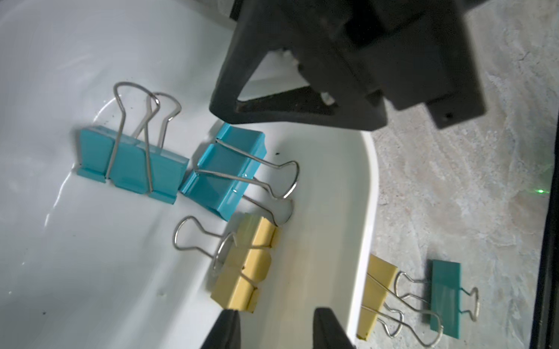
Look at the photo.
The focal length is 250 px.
> How far is the yellow clip at column 245, row 265 from me, looking through this camera? Report lengths in cm. Roughly is fine.
14
> Taking the surface at column 122, row 235 as the closer one, how much farther is the surface at column 457, row 165? Report lengths in cm. Roughly is fine.
10
> The surface at column 457, row 165 from the yellow clip at column 245, row 265, distance? Report lengths in cm. Roughly is fine.
22
> Given the surface at column 176, row 20 and the surface at column 233, row 144, return the one closer to the camera.
surface at column 176, row 20
> How far off is the surface at column 328, row 99 from whoever took this picture? Report lengths in cm. Roughly is fine.
9
> What's the depth to the surface at column 8, row 179? Report lengths in cm. Roughly is fine.
11
